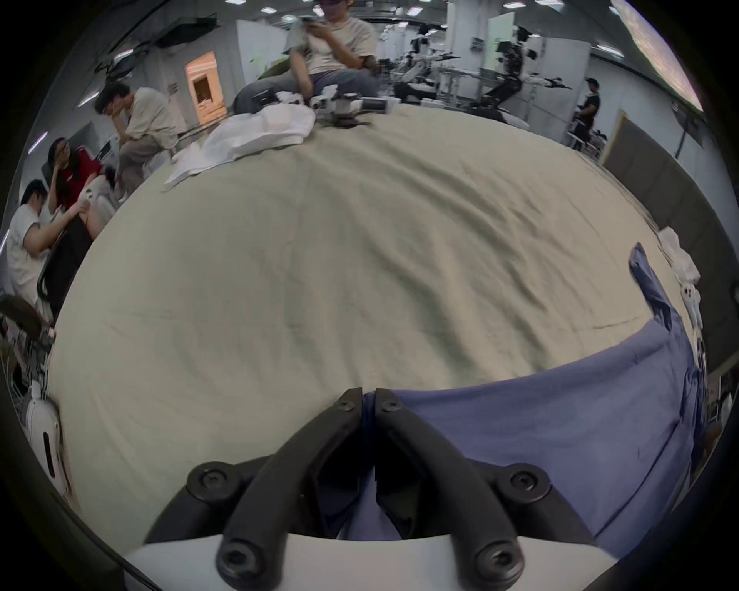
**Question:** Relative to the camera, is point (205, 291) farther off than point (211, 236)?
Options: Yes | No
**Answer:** No

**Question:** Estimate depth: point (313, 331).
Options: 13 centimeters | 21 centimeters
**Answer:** 13 centimeters

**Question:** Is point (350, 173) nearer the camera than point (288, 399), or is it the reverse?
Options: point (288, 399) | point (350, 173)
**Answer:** point (288, 399)

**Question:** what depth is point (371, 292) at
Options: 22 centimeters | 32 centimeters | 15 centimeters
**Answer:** 15 centimeters

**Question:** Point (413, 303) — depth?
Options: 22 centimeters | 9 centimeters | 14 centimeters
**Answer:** 14 centimeters

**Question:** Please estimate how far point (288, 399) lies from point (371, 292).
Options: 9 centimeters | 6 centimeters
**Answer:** 9 centimeters

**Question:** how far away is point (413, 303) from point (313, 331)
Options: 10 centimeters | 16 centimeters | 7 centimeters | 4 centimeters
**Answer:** 7 centimeters

